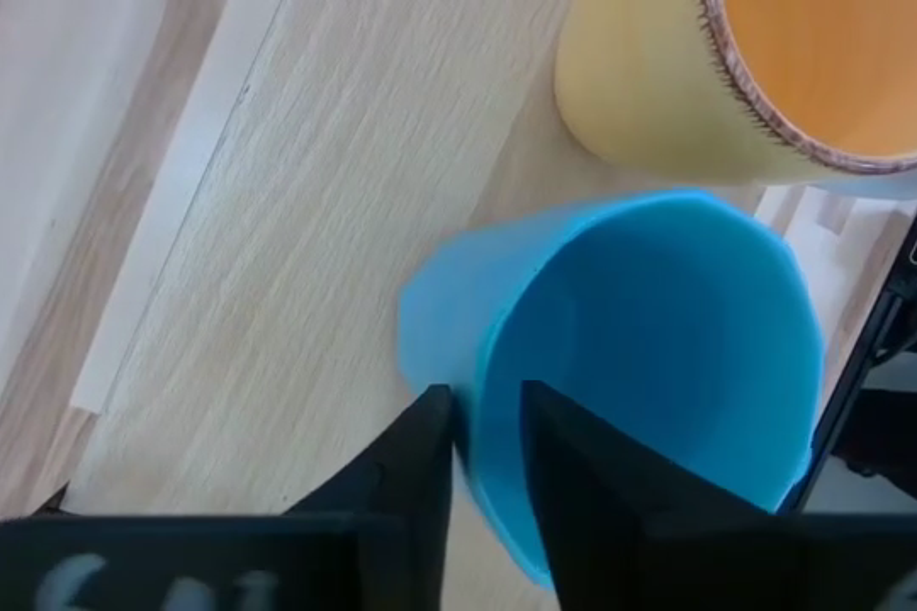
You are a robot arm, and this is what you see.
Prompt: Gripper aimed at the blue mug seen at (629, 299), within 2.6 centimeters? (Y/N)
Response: N

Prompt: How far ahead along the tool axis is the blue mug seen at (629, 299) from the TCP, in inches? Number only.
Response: 2.7

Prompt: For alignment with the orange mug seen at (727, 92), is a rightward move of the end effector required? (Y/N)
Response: Y

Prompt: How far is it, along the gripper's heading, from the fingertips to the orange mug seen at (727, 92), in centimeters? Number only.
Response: 1.8

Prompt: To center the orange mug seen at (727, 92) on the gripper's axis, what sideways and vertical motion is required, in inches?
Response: 1.9 right and 2.3 up

